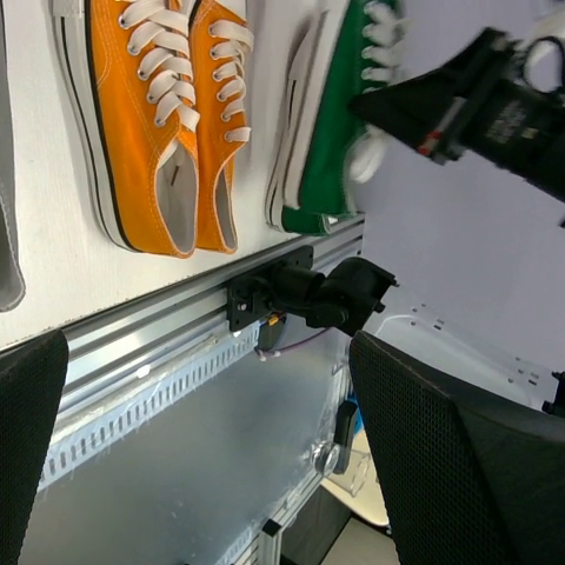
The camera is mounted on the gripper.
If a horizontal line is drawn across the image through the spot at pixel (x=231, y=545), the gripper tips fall above it.
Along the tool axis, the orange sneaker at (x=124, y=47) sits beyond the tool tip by 241 mm.
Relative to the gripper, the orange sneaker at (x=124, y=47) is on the left.
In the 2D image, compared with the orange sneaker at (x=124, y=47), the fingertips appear lower.
